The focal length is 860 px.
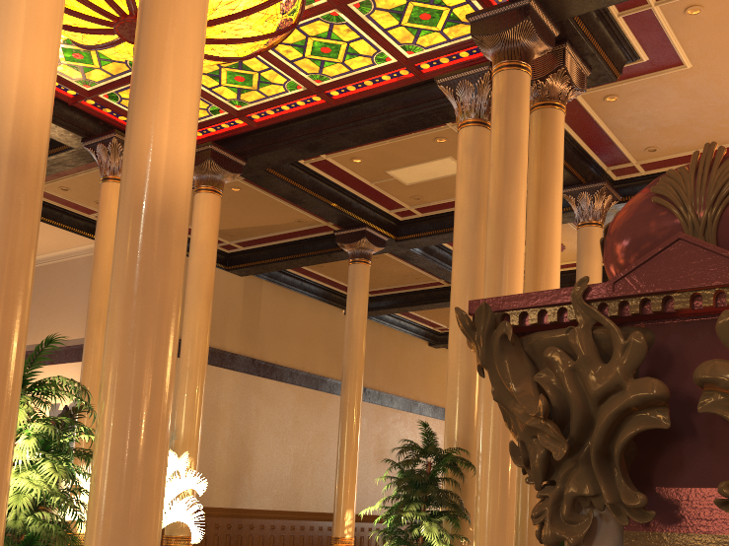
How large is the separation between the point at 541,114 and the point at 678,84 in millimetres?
2194

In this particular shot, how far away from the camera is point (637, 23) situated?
8.89 m

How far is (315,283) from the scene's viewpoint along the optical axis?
18548 millimetres

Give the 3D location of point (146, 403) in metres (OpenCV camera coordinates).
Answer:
(-1.02, 0.62, 4.08)

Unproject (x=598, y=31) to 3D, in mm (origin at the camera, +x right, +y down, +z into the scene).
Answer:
(2287, -2357, 8823)

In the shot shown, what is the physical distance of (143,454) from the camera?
401 cm

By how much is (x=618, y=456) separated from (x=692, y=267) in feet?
0.61

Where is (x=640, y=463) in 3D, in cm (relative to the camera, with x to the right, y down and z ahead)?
(28, 19, 83)

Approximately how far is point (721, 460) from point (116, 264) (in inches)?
151

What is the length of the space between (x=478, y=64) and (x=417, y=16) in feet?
2.60

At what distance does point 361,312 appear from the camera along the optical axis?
13.9m

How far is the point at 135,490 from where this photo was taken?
13.0 feet

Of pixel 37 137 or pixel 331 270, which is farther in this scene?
pixel 331 270

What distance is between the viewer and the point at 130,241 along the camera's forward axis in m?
4.29

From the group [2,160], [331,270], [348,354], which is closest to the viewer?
[2,160]

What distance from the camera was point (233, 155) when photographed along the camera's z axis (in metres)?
11.7

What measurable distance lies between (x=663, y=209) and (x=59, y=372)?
1735cm

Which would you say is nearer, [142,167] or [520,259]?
[142,167]

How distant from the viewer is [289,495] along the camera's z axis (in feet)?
57.9

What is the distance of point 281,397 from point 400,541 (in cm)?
1049

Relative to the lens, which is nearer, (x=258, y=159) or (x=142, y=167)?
(x=142, y=167)

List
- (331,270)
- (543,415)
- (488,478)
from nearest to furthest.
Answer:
(543,415) → (488,478) → (331,270)

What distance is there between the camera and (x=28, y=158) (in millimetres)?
3756
